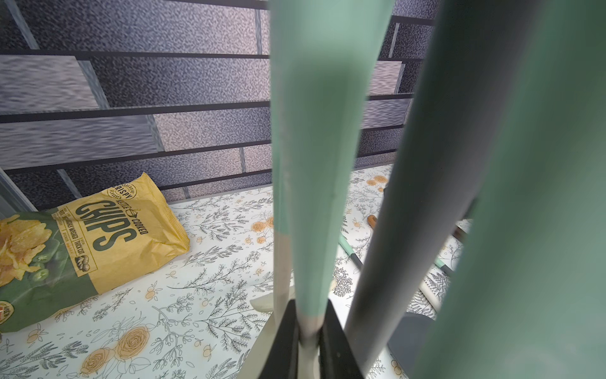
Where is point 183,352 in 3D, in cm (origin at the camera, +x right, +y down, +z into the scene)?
(-16.9, 21.1, 29.2)

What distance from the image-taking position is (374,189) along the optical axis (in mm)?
612

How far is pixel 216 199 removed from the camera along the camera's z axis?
1.760ft

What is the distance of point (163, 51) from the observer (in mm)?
391

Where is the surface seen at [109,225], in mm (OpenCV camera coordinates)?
(-324, 57, 349)

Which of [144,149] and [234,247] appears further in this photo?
[144,149]

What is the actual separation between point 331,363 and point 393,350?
318 millimetres

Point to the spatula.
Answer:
[315, 163]

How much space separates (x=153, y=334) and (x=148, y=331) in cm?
1.1

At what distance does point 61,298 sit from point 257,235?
0.29 m

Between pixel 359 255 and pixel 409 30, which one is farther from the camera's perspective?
pixel 409 30

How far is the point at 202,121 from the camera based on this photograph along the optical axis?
479 millimetres

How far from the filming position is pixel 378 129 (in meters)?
0.69

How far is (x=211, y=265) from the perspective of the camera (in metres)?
0.40

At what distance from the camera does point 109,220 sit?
1.163 feet

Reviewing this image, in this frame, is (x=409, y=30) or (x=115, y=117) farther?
(x=409, y=30)

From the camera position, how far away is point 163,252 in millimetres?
377

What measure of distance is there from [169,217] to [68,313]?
7.14 inches
